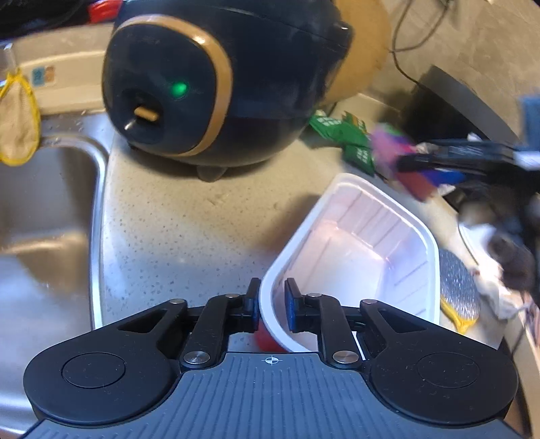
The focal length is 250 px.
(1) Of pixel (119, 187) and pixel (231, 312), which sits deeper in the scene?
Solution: Pixel (119, 187).
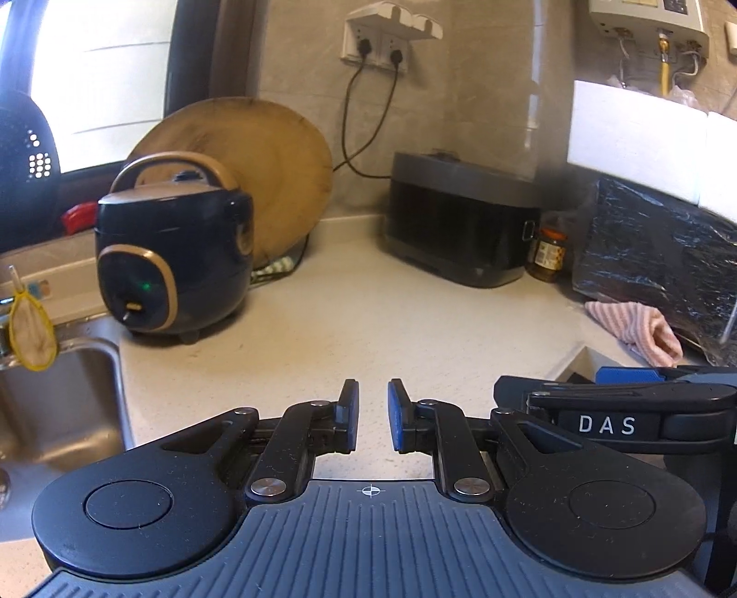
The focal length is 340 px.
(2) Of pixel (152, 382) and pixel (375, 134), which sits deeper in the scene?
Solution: Pixel (375, 134).
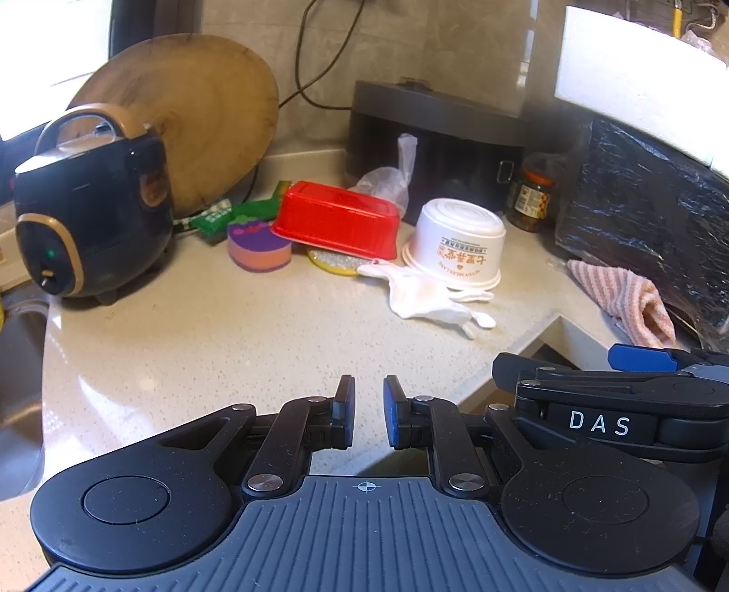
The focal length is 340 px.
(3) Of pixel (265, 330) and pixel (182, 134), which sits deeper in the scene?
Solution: Pixel (182, 134).
